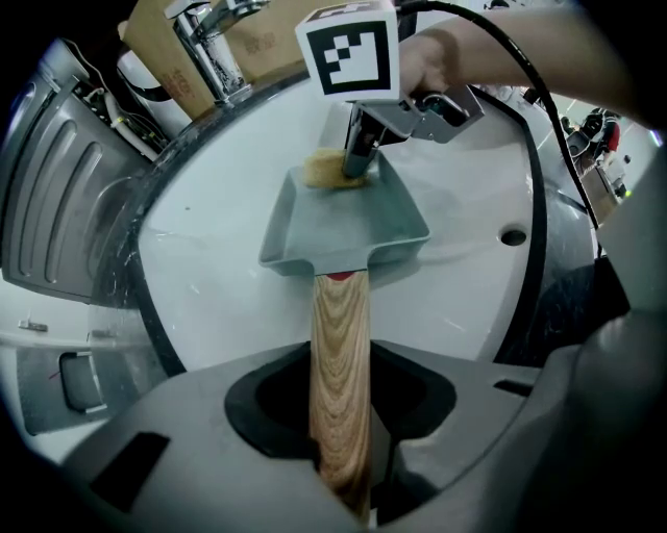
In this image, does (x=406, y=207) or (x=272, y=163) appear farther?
(x=272, y=163)

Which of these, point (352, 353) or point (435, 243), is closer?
point (352, 353)

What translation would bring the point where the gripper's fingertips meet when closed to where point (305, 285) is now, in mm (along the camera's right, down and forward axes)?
(-36, -34, 43)

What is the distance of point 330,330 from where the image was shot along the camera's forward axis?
87 mm

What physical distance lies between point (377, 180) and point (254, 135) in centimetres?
19.2

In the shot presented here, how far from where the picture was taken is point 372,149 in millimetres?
145

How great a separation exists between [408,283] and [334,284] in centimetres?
8.0

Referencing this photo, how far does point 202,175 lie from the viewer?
14.9 centimetres

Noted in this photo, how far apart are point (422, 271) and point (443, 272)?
0.022 m

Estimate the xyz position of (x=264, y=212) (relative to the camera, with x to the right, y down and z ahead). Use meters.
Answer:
(-0.106, -0.080, 0.219)

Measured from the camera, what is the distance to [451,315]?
11.8 cm

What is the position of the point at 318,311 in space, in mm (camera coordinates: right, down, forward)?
(-10, 29, 99)

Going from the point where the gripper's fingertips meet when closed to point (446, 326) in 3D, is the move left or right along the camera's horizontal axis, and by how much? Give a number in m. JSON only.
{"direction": "right", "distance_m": 0.089}

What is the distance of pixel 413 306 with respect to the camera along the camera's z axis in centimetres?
13.0

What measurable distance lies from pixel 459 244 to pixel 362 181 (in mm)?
161

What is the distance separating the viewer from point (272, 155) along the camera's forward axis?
0.206 meters

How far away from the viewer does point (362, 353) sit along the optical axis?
78mm

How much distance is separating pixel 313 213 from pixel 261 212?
0.080m

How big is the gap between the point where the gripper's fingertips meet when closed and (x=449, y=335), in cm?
9.0

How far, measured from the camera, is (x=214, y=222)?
0.192 m

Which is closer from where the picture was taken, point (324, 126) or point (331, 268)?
point (331, 268)

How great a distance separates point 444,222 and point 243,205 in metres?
0.278

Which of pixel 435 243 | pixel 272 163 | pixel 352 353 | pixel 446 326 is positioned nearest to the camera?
pixel 352 353

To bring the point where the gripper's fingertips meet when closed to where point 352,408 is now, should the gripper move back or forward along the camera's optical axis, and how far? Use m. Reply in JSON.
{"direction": "back", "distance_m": 0.049}

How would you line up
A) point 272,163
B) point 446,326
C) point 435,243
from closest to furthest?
point 446,326 → point 435,243 → point 272,163

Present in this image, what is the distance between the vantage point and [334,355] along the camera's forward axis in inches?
3.03

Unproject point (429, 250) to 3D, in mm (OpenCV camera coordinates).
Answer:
(100, -17, 151)
